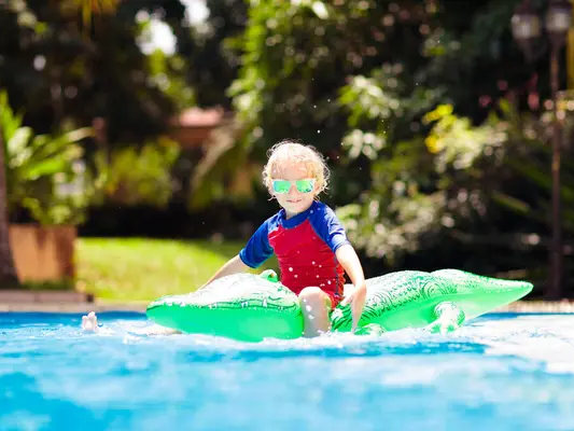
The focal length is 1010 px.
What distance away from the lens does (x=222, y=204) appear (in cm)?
2714

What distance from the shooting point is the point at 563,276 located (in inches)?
500

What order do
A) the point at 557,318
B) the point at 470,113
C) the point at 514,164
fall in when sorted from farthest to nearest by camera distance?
the point at 470,113, the point at 514,164, the point at 557,318

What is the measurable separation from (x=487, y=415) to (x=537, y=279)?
9.28 m

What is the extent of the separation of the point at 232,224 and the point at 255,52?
38.0ft

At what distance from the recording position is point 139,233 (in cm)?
2602

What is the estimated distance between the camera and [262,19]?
15.7 meters

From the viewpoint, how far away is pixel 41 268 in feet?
44.5

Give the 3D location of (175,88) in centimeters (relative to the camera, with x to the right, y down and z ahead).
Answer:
(-376, -425, 3385)

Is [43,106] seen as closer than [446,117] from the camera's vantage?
No

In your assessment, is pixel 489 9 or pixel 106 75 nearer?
pixel 489 9

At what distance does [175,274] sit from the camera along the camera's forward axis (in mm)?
16175

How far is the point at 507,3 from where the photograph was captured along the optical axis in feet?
45.7

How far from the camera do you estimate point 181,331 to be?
6.61 meters

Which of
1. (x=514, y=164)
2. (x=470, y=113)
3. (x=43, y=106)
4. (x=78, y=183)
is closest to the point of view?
(x=514, y=164)

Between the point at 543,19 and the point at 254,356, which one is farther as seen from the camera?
the point at 543,19

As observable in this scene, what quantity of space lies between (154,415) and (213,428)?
0.37 m

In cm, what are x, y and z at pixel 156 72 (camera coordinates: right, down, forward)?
(-391, -428, 3023)

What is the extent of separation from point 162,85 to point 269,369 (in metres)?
26.8

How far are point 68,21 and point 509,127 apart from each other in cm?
1424

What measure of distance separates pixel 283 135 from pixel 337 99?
3.48 feet

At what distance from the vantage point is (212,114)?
3722cm

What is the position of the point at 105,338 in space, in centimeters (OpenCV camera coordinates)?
(-123, 83, 681)
